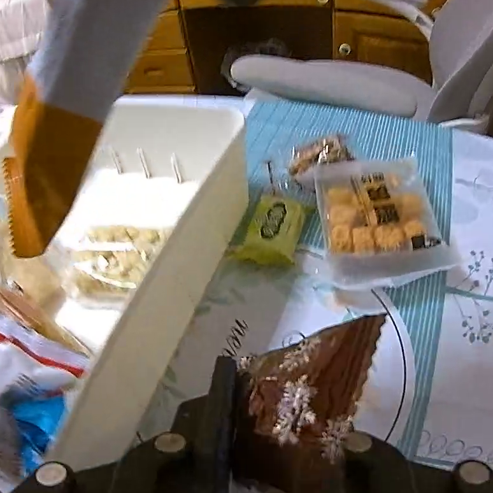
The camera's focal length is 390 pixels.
Q1. With the gripper camera view in mind, would the green packet located at (278, 219) be narrower than 9 cm? Return JSON.
A1. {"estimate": true}

Q2. Moving the brown snowflake-print packet located at (295, 411) so it sits at the green packet located at (278, 219): farther from the camera, or closer to the camera? Return JSON.
A2. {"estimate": "farther"}

Q3. From what you can see on screen, is the brown snowflake-print packet located at (295, 411) up or down from the green packet located at (278, 219)? Return JSON.
A3. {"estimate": "down"}

